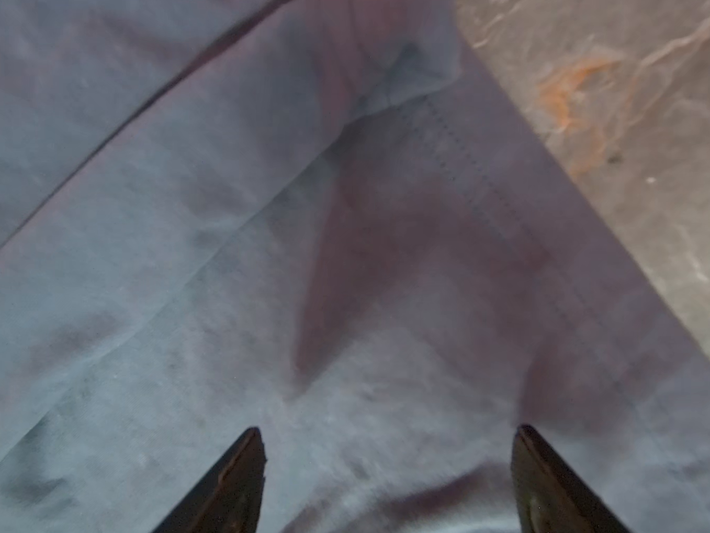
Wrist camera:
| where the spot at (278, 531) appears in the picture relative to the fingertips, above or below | Below. |
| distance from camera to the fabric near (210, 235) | 106 mm. |
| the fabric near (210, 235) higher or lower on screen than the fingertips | Higher. |
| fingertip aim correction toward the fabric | Left 53 mm, then up 45 mm. |
